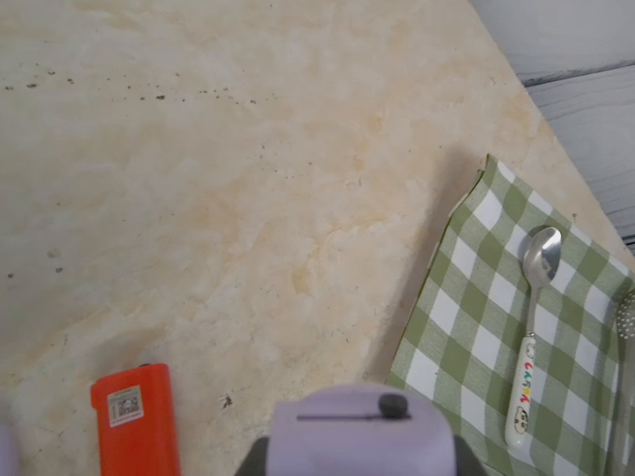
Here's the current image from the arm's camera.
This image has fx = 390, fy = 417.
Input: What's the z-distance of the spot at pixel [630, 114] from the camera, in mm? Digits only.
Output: 386
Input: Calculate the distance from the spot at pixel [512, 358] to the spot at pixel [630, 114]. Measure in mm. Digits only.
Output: 293
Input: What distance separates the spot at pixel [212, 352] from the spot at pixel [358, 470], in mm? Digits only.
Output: 198
